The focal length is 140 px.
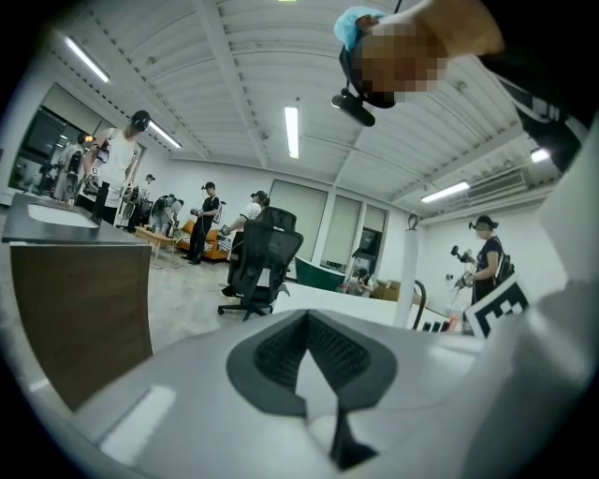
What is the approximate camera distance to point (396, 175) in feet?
8.232

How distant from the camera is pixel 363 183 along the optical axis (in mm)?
3275

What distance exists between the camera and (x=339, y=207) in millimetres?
3623

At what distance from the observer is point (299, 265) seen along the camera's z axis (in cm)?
280.4

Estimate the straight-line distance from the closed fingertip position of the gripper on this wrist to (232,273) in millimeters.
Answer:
1322

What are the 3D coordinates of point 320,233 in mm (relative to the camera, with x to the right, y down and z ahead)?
(473, -152, 3497)

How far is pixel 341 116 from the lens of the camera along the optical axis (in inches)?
63.00

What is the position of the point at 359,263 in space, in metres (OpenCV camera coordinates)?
(1.586, 0.654, 3.653)

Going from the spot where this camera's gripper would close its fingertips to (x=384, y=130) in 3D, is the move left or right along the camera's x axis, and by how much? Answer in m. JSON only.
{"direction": "right", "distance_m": 1.203}

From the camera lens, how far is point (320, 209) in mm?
3613

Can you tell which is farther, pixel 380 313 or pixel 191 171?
pixel 191 171

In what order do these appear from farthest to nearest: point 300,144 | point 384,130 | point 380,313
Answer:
point 300,144 → point 384,130 → point 380,313

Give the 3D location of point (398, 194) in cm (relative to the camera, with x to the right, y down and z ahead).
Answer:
(244.8, -115.3, 307.8)

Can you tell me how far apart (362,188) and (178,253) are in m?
4.782

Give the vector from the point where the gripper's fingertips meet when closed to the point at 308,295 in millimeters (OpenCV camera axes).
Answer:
(43, 368, 909)

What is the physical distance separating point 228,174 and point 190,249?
2.277 metres

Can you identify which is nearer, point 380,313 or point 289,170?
point 380,313

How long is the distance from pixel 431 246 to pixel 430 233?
16.91 inches

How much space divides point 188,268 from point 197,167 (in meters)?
3.292

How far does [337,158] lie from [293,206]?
5.161 ft

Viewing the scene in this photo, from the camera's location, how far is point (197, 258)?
96.94 inches

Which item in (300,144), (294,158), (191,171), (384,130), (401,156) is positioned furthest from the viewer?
(191,171)

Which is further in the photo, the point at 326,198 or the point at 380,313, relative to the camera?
the point at 326,198

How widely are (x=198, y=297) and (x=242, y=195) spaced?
2.858 m

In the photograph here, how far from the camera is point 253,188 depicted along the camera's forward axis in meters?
3.498

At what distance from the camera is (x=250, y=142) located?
2.661 meters

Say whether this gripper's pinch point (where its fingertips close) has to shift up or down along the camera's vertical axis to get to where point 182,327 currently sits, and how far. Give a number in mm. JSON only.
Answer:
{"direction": "down", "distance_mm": 634}
